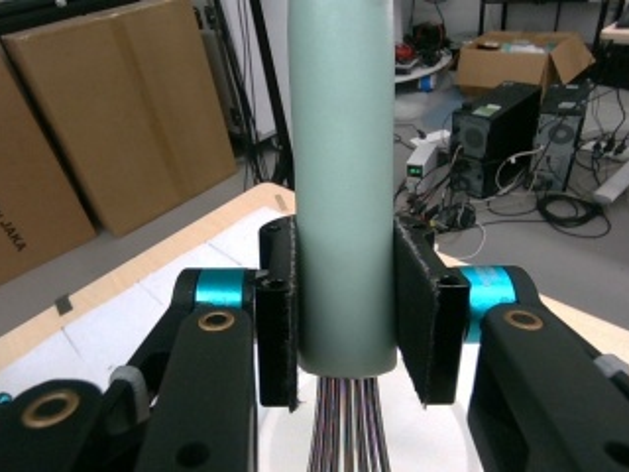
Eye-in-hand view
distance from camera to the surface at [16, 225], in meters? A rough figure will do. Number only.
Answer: 1.8
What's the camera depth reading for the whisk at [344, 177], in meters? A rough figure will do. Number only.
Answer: 0.1
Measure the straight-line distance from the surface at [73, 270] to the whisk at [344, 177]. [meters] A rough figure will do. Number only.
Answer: 2.2
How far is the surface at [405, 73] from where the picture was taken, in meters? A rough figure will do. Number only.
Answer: 2.7
